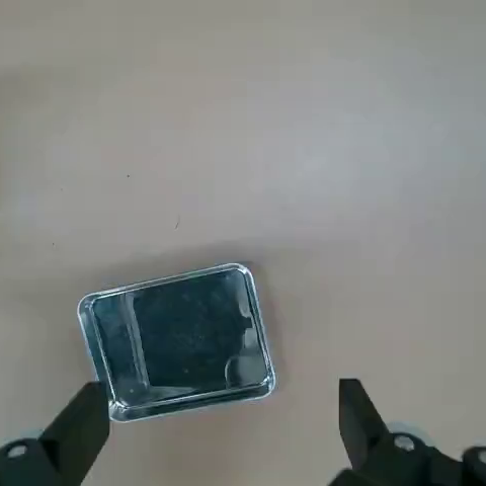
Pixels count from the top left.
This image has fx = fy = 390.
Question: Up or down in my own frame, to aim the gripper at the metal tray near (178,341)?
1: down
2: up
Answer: 1

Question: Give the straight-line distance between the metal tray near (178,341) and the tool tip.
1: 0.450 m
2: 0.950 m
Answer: 1

